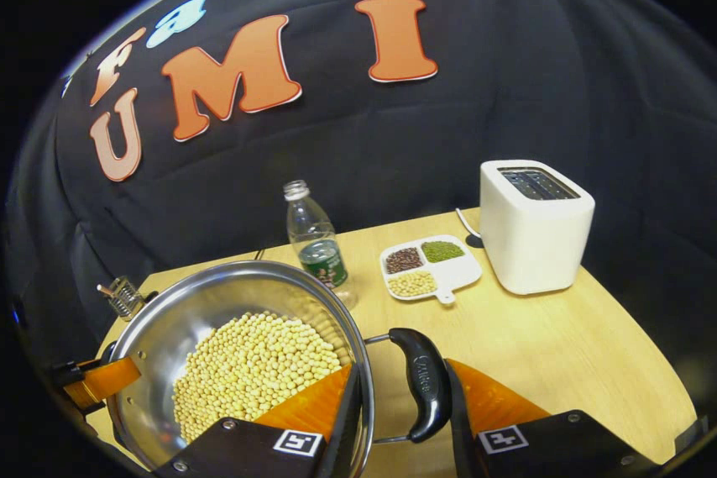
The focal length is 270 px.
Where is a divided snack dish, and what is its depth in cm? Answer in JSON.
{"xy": [456, 272], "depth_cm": 41.3}
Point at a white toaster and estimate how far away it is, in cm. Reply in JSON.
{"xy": [538, 207], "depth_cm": 28.1}
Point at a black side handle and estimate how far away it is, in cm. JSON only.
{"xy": [426, 373], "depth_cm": 11.9}
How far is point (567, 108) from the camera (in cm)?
56.1
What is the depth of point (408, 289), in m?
0.39
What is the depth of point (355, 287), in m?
0.45
